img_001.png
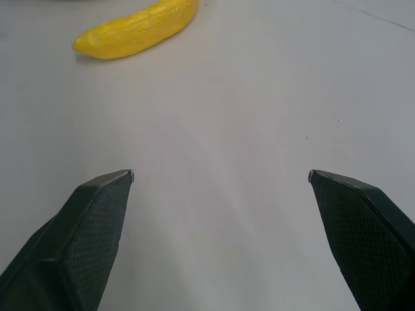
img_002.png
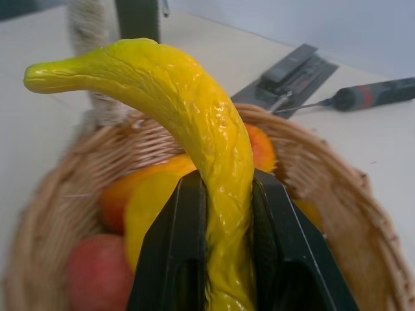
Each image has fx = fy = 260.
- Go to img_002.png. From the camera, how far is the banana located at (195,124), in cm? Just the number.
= 8.3
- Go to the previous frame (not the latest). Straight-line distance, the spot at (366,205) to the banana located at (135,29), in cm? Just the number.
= 23.0
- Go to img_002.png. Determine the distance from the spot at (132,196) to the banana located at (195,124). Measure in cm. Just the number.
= 9.0
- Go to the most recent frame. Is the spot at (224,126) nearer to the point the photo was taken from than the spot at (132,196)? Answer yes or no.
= yes
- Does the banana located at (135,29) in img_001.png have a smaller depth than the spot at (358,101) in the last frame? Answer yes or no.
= yes
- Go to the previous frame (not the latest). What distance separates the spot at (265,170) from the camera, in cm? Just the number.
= 19.7
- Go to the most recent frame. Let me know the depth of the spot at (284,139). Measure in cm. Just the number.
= 21.5
